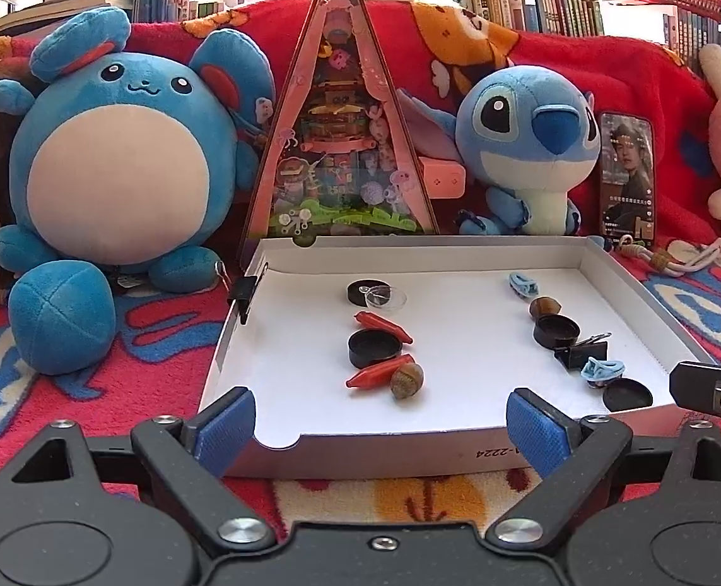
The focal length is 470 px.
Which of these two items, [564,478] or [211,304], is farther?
[211,304]

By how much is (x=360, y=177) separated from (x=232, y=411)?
300mm

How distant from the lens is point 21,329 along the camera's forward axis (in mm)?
240

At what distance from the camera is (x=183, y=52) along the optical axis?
0.358 meters

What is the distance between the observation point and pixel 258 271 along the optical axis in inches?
14.42

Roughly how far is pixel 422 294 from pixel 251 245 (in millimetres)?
151

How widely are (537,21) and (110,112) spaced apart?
1.612ft

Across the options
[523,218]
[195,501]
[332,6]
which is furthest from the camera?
[523,218]

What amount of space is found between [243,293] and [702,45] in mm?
676

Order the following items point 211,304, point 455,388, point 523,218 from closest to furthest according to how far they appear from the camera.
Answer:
point 455,388 < point 211,304 < point 523,218

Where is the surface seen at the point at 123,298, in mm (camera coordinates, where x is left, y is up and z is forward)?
(198, -6, 360)

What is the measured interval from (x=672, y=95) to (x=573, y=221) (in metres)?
0.269

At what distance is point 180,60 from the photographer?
35.7cm

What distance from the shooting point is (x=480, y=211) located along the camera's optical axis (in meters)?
0.428

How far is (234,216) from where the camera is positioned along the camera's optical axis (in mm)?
407

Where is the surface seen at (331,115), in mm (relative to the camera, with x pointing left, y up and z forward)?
(25, 145, 366)

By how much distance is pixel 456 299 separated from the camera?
36.5 centimetres

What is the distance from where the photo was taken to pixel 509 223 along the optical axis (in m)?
0.407

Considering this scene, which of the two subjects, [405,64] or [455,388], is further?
[405,64]

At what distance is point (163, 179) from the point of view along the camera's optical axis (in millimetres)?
319

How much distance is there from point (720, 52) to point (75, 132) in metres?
0.748

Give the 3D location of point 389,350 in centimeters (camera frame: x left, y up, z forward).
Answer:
(-1.8, -3.5, 28.9)

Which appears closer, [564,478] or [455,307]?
[564,478]
